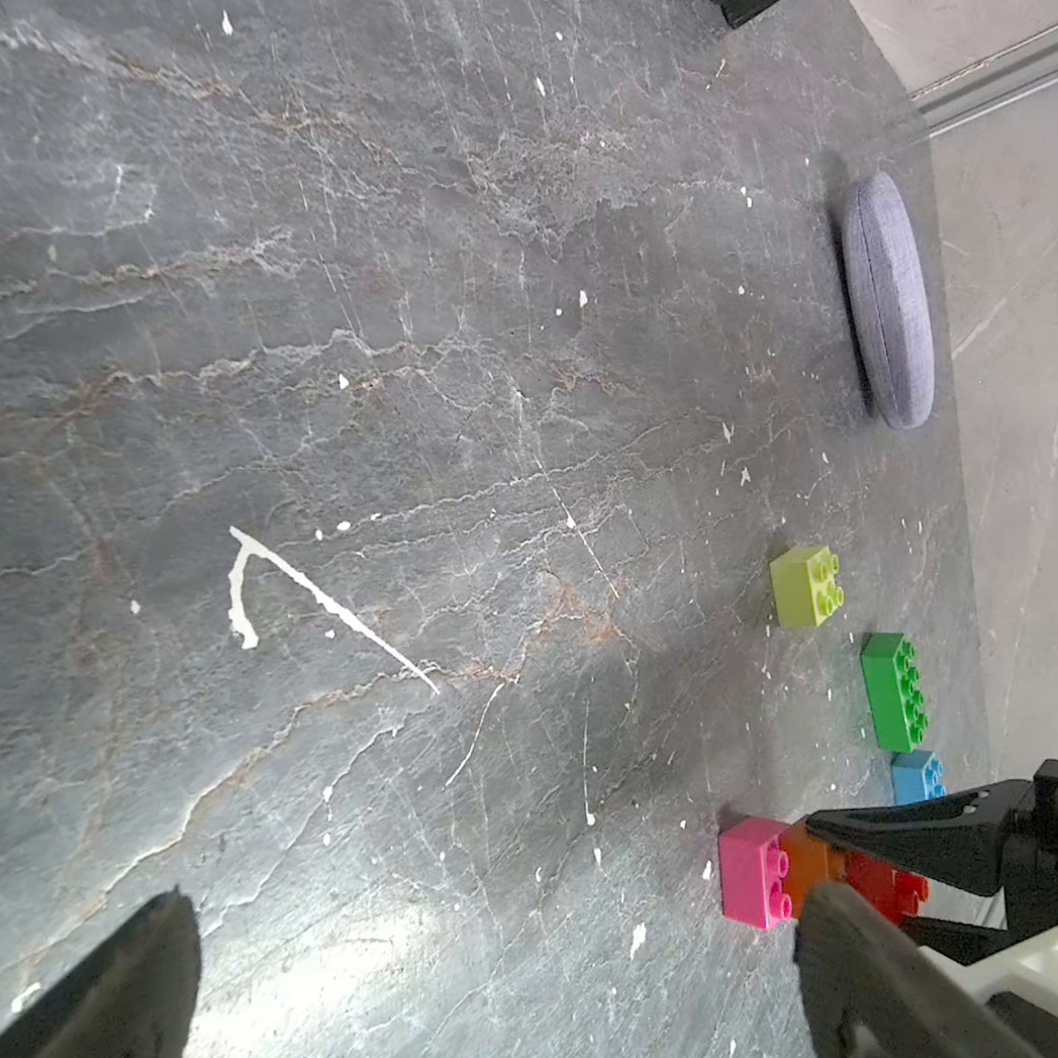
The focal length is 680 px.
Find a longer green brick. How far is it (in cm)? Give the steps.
Position in the image: (889, 668)
Edge pixels: (883, 634), (907, 751)
Apparent size = sqrt((907 - 883)^2 + (751 - 634)^2) = 119 px
Physical size ≈ 7.2 cm
Depth = focal length * physical size / apparent size = 680 * 7.2 / 119 = 41.1 cm
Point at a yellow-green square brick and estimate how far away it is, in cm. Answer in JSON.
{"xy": [808, 596], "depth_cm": 33.4}
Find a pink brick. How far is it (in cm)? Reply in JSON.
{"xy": [755, 866], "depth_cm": 27.7}
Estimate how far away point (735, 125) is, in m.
0.35
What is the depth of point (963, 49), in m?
0.65
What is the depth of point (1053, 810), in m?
0.22
